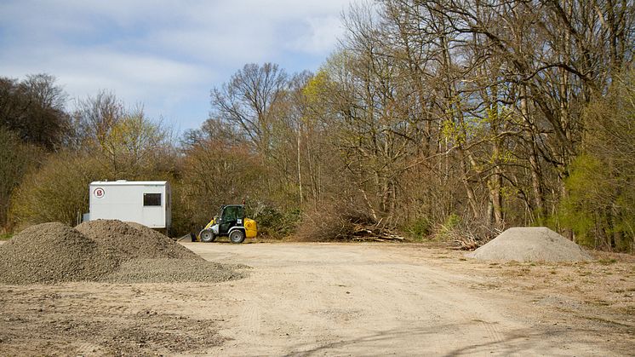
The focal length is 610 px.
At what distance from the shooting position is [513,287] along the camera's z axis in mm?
13328

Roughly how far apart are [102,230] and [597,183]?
1543 cm

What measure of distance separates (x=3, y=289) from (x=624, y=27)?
70.8 feet

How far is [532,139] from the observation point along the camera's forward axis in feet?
74.5

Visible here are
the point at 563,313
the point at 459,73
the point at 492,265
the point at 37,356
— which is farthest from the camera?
the point at 459,73

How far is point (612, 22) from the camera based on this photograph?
22.2m

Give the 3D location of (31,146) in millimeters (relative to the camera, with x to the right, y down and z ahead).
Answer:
(-19211, -2169, 40688)

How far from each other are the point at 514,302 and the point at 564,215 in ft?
40.6

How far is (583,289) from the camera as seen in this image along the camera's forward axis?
42.6 ft

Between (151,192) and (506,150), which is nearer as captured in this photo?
(506,150)

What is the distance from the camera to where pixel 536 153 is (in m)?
23.3

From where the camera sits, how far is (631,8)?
21.9 metres

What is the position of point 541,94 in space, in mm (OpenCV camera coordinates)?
(8330, -3130, 22531)

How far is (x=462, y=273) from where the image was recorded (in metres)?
16.1

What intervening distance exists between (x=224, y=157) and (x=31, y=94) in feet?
72.7

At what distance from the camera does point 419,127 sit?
99.1 feet

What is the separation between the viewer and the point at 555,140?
78.9ft

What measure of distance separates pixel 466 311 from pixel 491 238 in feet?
43.1

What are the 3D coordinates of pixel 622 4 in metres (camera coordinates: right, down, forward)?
(11.04, -6.28, 21.94)

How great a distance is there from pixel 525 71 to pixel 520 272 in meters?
8.25

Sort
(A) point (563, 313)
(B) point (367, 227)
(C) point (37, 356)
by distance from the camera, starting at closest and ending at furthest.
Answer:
1. (C) point (37, 356)
2. (A) point (563, 313)
3. (B) point (367, 227)

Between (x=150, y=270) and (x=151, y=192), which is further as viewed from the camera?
(x=151, y=192)

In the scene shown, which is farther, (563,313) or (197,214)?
(197,214)
